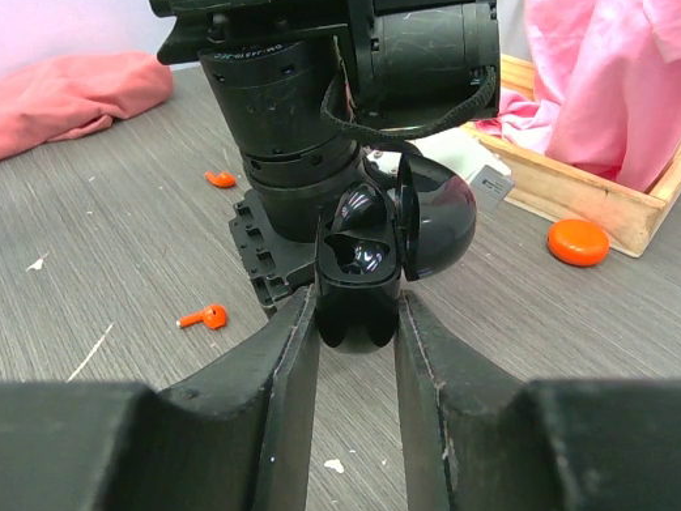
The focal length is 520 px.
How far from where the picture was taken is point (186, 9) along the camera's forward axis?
17.2 centimetres

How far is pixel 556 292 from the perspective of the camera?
1.284 ft

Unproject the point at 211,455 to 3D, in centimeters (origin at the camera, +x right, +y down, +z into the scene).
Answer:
(-1.2, 1.9, 5.0)

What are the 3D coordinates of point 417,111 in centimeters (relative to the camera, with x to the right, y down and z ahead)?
(3.0, -5.6, 19.7)

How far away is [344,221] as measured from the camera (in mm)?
130

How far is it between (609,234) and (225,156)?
37.4cm

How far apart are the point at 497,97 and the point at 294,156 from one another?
0.286 ft

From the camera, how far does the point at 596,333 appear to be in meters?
0.36

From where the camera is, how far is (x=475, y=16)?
0.580ft

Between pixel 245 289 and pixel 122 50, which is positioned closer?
pixel 245 289

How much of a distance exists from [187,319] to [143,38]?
52.2 centimetres

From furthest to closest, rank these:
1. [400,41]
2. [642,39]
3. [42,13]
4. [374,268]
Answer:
[42,13]
[642,39]
[400,41]
[374,268]

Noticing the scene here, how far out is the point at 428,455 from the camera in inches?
2.77

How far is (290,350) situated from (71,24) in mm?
719

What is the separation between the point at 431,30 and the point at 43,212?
1.311 ft

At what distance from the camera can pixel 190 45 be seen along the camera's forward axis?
19.9 centimetres

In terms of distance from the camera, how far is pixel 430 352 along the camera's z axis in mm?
94

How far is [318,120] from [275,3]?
49 mm

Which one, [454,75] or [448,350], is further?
[454,75]

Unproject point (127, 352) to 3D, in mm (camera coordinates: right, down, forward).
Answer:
(-138, 62, 340)

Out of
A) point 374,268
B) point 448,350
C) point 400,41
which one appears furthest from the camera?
point 400,41

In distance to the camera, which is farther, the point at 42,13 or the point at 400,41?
the point at 42,13

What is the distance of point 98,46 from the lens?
27.01 inches
